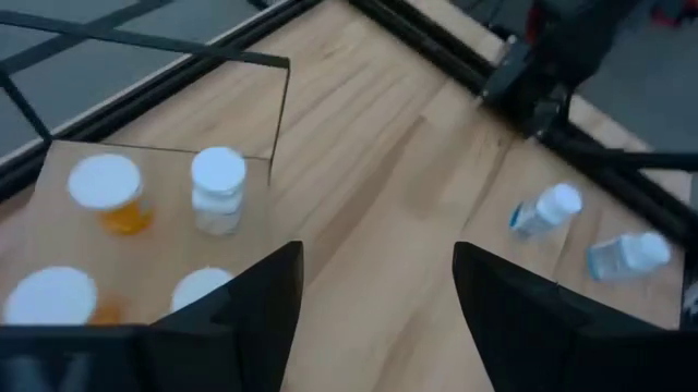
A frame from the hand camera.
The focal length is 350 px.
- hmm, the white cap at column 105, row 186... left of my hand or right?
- left
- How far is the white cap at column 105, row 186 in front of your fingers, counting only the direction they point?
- 14 cm
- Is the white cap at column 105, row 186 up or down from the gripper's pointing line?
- down
